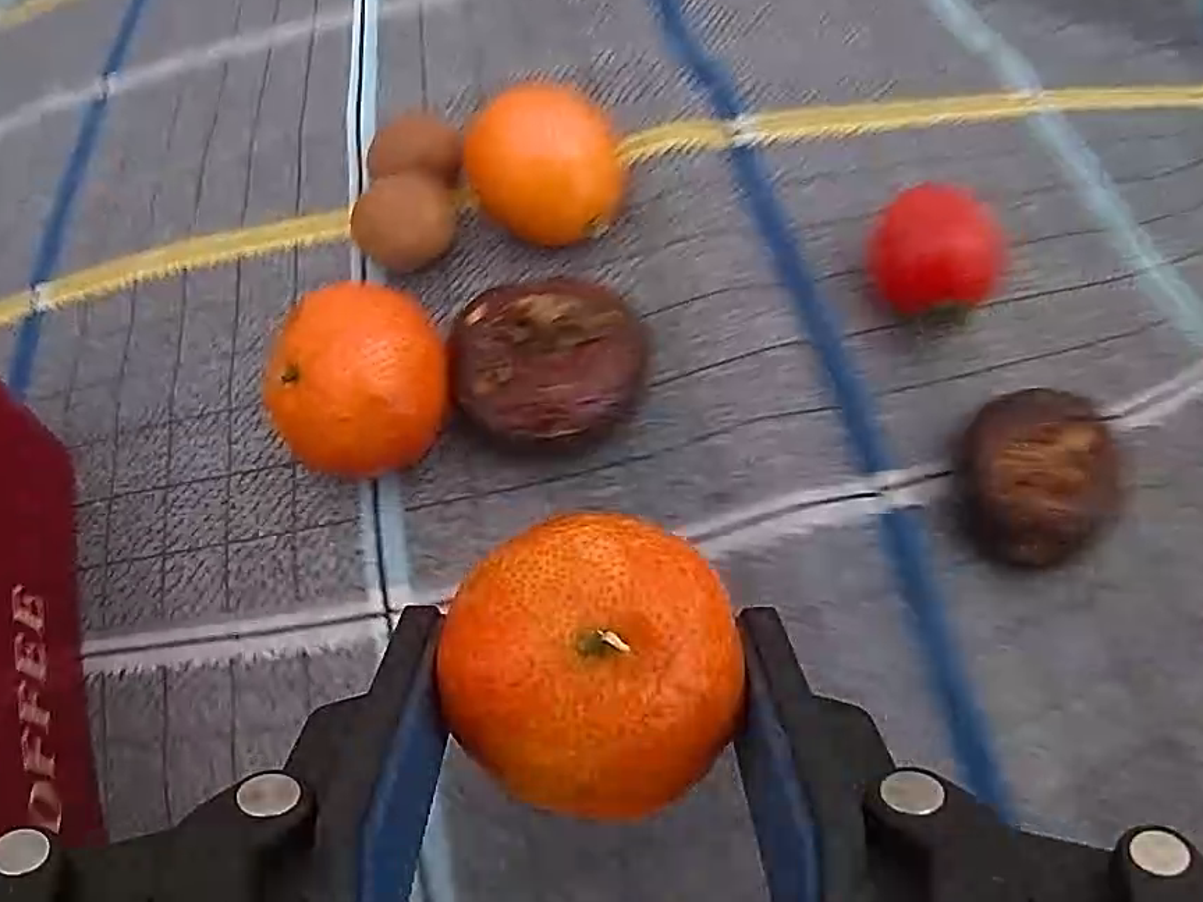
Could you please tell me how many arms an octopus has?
Eight arms.
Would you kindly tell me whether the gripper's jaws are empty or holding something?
The jaws are closed around a round orange fruit.
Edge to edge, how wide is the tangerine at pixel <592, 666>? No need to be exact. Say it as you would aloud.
four centimetres
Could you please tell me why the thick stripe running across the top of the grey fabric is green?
That stripe is actually yellow, not green.
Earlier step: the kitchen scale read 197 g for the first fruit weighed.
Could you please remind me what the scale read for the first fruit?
It read 197 g.
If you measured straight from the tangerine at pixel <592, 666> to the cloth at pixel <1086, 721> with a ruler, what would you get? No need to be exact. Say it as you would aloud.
eleven centimetres
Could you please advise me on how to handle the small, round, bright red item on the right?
Please grip it gently, as squeezing too hard could bruise or crush it.
